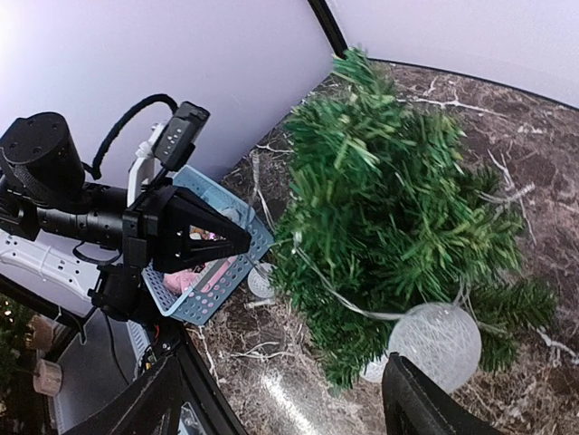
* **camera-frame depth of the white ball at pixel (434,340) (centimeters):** 12.2
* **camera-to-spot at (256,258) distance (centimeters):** 49.1
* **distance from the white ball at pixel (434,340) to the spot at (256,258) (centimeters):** 38.5
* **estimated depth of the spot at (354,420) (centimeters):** 29.6
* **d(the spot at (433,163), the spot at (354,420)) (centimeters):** 30.1
